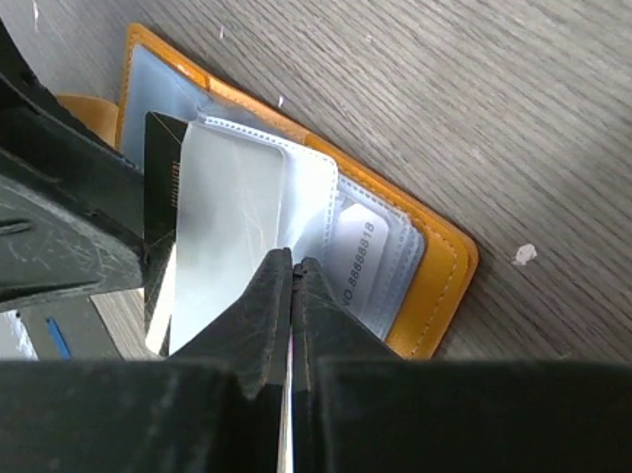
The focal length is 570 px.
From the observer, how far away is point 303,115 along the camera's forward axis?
0.155 meters

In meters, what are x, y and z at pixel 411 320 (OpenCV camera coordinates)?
(0.022, 0.020, 0.137)

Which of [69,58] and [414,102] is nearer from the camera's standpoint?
[414,102]

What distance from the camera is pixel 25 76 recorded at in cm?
19.3

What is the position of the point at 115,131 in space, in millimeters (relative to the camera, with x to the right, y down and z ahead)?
(-80, -42, 224)

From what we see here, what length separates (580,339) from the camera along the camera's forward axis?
0.369 feet

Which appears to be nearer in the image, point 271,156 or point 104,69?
point 271,156

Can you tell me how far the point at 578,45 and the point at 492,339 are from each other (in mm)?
63

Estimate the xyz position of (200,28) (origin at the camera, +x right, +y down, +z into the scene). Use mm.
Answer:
(-38, -68, 182)

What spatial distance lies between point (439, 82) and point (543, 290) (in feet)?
0.159

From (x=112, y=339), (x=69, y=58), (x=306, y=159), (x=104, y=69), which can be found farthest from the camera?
(x=112, y=339)

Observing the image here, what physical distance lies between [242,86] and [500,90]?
0.281ft

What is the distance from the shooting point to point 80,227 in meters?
0.156

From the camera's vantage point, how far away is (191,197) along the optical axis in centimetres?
16.6

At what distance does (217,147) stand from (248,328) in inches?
2.99

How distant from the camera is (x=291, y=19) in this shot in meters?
0.151

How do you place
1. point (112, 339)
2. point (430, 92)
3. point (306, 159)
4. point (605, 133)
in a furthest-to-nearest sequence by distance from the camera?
point (112, 339) > point (306, 159) > point (430, 92) > point (605, 133)

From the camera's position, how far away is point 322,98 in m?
0.149

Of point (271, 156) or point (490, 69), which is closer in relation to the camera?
point (490, 69)

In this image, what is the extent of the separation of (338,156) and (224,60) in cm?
5.7

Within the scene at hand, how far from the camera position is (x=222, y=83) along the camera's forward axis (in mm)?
171

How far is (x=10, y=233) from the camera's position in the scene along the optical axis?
0.526 feet

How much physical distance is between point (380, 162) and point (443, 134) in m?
0.019
